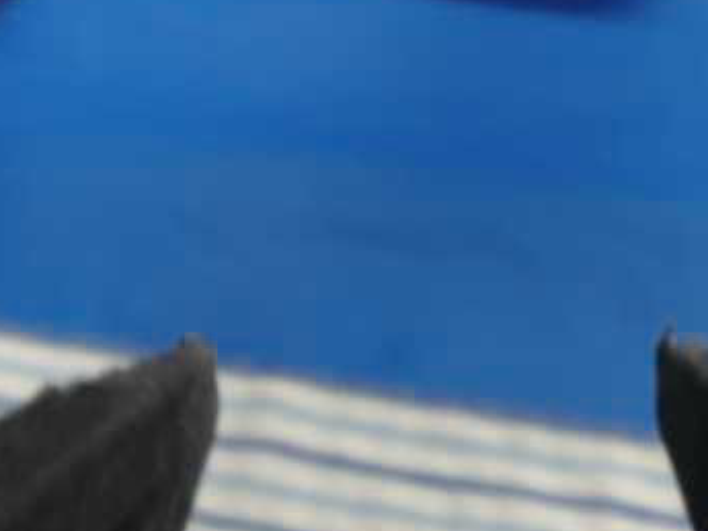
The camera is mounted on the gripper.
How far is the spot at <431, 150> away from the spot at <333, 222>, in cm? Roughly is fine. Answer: About 5 centimetres
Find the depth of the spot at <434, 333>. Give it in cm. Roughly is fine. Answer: About 41 centimetres
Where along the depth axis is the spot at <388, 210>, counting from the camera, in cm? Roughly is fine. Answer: About 45 centimetres
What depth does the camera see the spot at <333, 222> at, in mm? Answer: About 445 millimetres
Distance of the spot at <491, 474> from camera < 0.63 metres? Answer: Yes
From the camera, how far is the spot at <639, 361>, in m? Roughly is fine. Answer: About 0.41 metres
